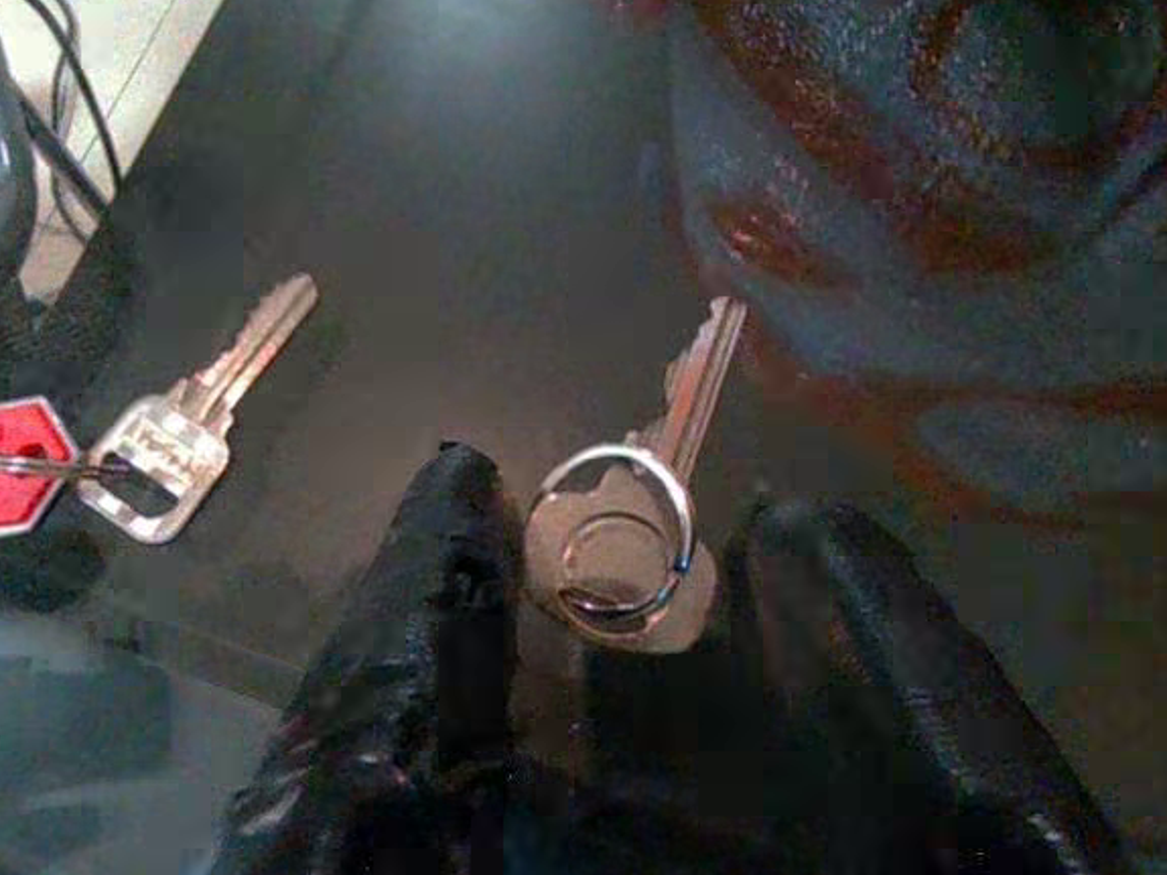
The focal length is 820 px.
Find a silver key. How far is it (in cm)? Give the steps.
Location: (169, 437)
Edges: (114, 521), (292, 279)
Apparent size = √((292 − 114)² + (521 − 279)²) = 300 px
Actual size ≈ 4.7 cm
Depth = focal length × actual size ÷ apparent size = 820 × 4.7 ÷ 300 = 12.8 cm
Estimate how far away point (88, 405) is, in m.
0.134
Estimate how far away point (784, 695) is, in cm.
8.6
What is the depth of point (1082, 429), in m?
0.124
